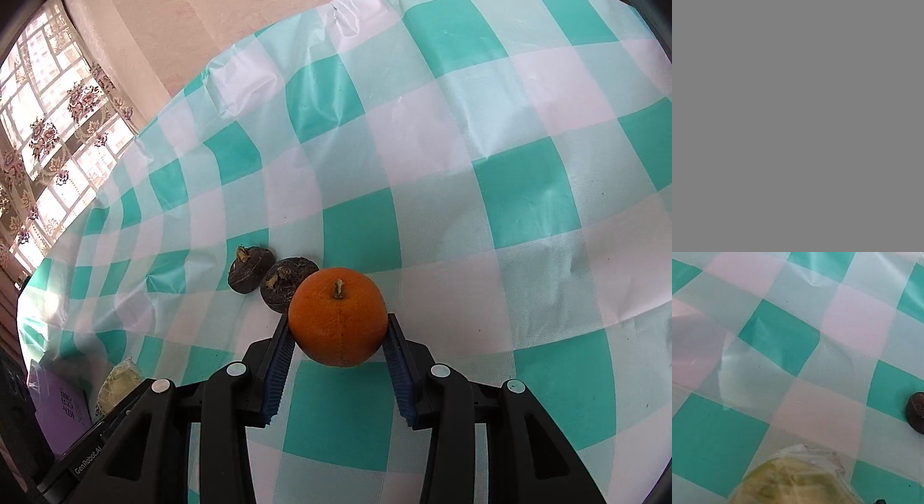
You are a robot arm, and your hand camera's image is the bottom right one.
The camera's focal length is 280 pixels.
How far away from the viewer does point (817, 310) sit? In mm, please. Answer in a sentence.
Point (817, 310) lies at roughly 249 mm from the camera.

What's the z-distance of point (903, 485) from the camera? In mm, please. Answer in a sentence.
Looking through the camera, point (903, 485) is about 158 mm away.

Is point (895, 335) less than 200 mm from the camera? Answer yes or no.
No.

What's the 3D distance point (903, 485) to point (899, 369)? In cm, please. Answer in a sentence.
The Euclidean distance from point (903, 485) to point (899, 369) measures 11.6 cm.

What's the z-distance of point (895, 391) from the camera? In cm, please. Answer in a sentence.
Point (895, 391) lies at roughly 23.0 cm from the camera.

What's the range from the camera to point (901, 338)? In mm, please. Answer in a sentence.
In camera coordinates, point (901, 338) has a depth of 251 mm.

